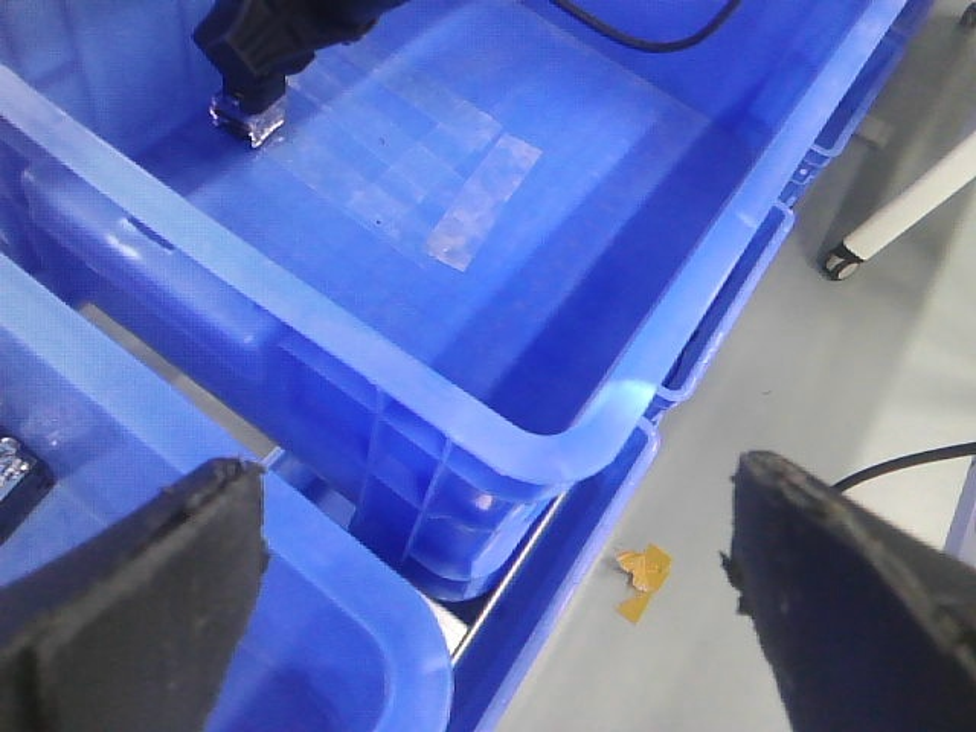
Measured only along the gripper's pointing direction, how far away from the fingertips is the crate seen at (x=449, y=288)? 0.354 meters ahead.
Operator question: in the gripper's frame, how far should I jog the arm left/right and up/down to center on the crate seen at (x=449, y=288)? The gripper should go 0.020 meters to the left and 0.066 meters down.
